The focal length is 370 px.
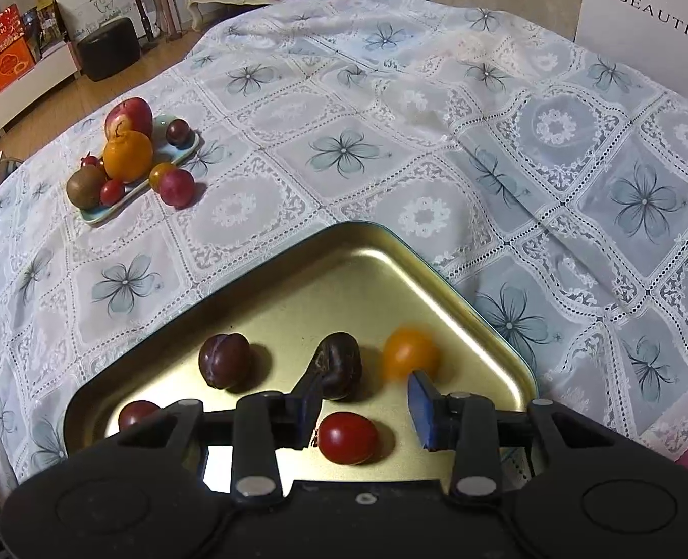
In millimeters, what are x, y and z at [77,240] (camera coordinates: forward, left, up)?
(376, 328, 48)

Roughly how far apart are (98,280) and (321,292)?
0.234 m

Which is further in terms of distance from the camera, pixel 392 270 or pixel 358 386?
pixel 392 270

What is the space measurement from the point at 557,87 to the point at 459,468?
18.20 inches

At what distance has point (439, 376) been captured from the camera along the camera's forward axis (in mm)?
242

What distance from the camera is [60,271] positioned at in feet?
1.127

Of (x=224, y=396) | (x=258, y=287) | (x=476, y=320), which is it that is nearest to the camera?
(x=476, y=320)

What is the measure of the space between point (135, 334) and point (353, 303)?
0.191m

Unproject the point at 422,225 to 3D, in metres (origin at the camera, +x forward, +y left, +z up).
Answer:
(0.323, -0.068, 0.047)

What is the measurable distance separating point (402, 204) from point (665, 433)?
30.8 cm

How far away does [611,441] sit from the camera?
0.195 ft

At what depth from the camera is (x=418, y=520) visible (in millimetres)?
49

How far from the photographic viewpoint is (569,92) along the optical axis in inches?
13.20

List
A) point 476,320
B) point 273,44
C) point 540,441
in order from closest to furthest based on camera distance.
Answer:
point 540,441
point 476,320
point 273,44

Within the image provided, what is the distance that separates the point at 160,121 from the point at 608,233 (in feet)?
1.987

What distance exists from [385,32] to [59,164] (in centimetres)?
62.6

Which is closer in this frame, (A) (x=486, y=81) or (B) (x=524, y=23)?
(A) (x=486, y=81)

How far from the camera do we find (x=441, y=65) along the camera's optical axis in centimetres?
42.1

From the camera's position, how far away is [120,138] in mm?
382

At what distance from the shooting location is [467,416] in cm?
8.2

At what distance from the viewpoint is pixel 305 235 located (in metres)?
0.326

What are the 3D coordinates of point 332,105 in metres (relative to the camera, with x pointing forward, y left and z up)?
(0.451, 0.017, 0.225)

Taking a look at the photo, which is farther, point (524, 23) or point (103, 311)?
point (524, 23)
